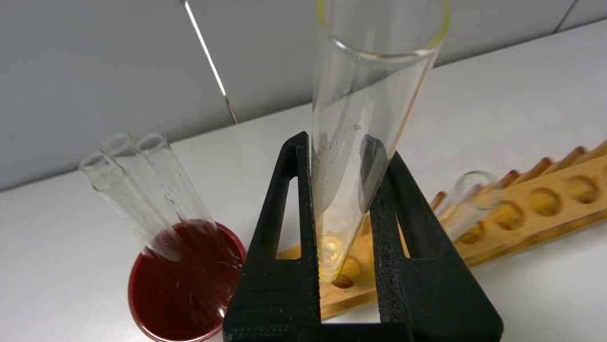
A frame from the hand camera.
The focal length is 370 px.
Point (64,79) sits 30.7cm from the camera.
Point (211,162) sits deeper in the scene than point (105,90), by 6.1cm.
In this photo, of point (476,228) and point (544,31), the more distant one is point (544,31).
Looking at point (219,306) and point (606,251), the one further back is point (606,251).
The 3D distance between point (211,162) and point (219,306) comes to 16.4cm.
